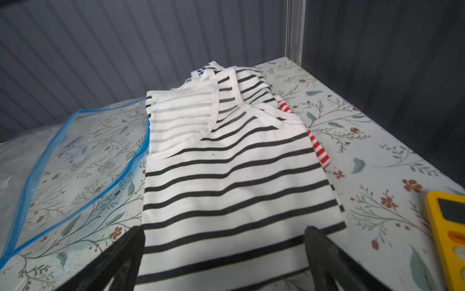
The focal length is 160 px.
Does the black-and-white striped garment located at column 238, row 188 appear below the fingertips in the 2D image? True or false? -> False.
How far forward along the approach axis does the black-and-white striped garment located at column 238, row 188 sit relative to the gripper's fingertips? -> About 0.058 metres along the axis.
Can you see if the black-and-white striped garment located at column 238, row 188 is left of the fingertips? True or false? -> false
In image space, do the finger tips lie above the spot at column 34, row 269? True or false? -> True.
